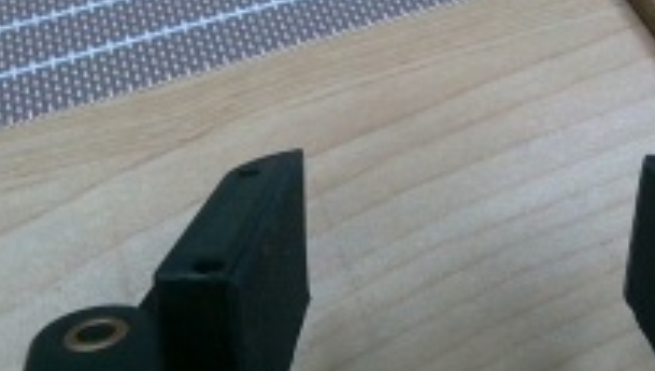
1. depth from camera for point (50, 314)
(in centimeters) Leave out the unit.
12.7
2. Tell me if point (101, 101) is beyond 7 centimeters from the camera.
Yes.
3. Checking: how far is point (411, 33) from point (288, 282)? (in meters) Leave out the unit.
0.077
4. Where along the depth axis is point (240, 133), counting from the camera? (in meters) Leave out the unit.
0.141
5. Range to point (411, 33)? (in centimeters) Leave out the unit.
15.0
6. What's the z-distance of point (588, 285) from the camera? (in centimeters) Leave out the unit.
12.1
